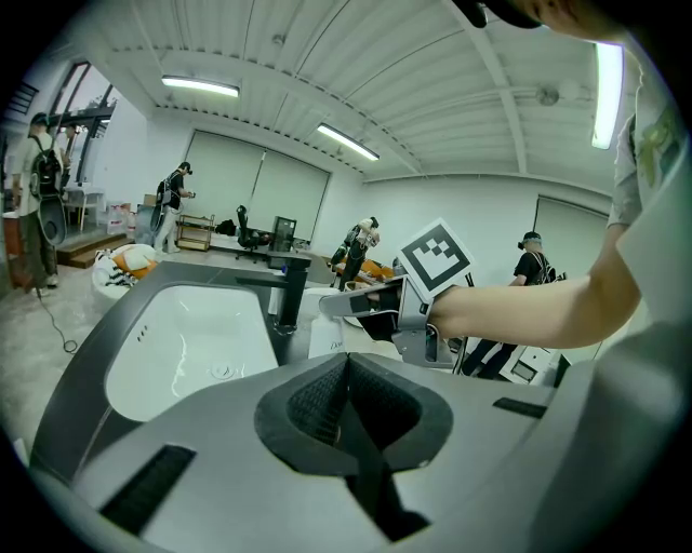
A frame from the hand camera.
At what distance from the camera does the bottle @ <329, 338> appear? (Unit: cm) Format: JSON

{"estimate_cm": 21.4}

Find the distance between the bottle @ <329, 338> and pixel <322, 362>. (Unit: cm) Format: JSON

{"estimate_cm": 13.0}

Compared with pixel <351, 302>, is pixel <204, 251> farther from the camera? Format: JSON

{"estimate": true}

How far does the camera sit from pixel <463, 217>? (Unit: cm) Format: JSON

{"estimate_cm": 250.1}

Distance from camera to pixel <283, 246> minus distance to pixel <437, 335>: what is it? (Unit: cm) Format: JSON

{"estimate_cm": 310.6}

